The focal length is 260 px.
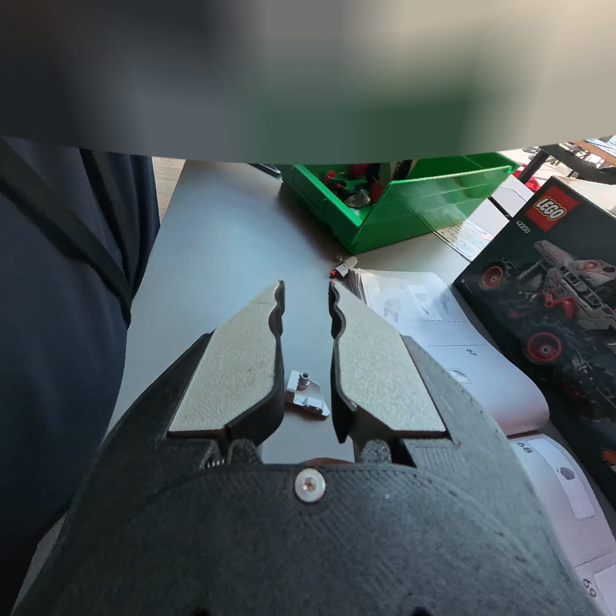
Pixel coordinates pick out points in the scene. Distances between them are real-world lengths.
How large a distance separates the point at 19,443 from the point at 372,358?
17.0 centimetres

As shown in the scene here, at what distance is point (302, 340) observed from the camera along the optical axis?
0.24m

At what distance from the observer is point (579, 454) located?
0.719ft

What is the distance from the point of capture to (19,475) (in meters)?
0.13

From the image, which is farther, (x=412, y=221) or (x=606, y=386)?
(x=412, y=221)

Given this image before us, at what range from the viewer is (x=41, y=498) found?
0.14 meters

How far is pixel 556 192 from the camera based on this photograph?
0.23 m

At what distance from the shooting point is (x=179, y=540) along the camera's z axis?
0.04m

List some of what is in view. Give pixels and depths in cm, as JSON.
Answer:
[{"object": "grey table", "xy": [216, 250], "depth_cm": 28.7}, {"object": "instruction booklet", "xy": [433, 326], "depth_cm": 27.5}]

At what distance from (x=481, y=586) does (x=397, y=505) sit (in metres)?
0.01

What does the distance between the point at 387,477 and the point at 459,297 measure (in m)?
0.33

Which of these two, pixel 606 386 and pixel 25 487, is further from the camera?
pixel 606 386

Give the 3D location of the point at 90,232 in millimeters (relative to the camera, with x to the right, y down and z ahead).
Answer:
(-146, -51, 173)

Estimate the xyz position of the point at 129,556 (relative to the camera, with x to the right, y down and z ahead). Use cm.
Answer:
(-2.8, 4.0, 4.1)

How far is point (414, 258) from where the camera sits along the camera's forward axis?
0.35 m

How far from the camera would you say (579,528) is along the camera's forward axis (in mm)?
178

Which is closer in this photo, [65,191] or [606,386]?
[65,191]

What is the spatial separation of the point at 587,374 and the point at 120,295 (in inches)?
15.25
